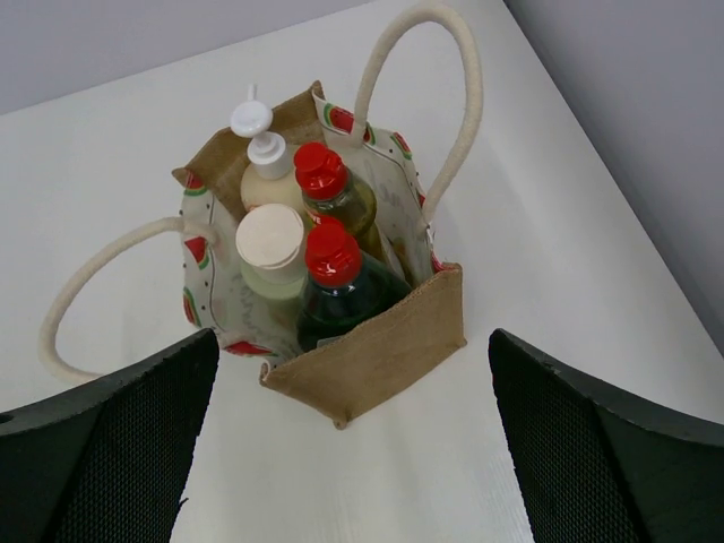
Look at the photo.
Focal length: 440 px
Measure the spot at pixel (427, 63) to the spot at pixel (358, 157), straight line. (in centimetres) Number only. 26.8
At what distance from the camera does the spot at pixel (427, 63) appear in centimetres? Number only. 55.4
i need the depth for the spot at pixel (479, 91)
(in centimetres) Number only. 22.9
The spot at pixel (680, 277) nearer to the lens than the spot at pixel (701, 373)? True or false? false
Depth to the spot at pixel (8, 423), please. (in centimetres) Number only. 7.2
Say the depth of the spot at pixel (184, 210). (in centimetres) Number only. 32.8
